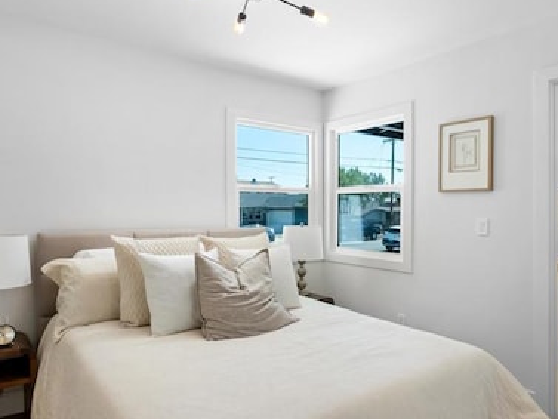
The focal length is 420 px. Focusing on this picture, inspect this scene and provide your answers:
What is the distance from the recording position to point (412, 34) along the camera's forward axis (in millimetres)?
2820

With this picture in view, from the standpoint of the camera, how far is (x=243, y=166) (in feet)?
12.5

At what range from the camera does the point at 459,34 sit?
9.11 feet

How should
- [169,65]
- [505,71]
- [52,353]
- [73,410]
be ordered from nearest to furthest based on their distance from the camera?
[73,410]
[52,353]
[505,71]
[169,65]

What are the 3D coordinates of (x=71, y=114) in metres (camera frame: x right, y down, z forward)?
(-1.37, -0.63, 2.92)

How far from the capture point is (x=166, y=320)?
218 cm

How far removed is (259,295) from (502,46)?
2.26m

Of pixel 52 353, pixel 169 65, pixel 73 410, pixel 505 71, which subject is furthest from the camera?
pixel 169 65

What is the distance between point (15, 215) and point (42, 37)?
115 cm

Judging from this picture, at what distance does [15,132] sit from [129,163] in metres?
0.69

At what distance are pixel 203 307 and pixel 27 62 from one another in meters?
1.95

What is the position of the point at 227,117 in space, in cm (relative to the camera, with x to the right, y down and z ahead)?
(-42, -77, 360)

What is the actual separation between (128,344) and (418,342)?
135 cm

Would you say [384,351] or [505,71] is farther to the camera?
[505,71]

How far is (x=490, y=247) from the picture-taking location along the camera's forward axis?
9.09 feet

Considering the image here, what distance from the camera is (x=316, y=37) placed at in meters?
2.92

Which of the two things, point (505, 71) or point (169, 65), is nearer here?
point (505, 71)

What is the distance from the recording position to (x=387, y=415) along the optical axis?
142cm

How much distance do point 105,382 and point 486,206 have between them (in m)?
2.48

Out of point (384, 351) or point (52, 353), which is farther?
point (52, 353)

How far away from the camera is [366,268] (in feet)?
12.3

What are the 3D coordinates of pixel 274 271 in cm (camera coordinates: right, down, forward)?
(-2, 39, 261)

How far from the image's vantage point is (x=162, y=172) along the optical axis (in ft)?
10.8
